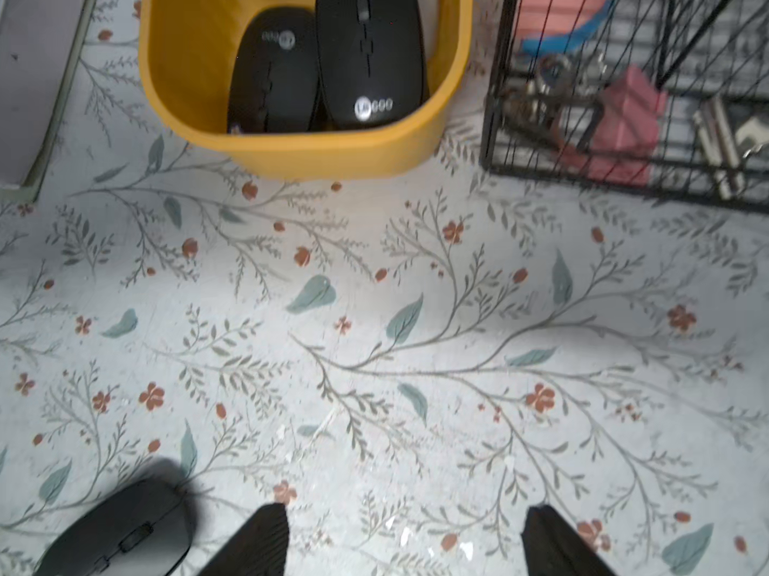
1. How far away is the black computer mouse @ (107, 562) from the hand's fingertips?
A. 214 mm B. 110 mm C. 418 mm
A
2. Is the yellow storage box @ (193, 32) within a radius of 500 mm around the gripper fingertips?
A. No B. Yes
B
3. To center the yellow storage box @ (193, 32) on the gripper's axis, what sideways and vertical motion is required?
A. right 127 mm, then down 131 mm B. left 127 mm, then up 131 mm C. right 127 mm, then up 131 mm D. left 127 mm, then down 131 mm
B
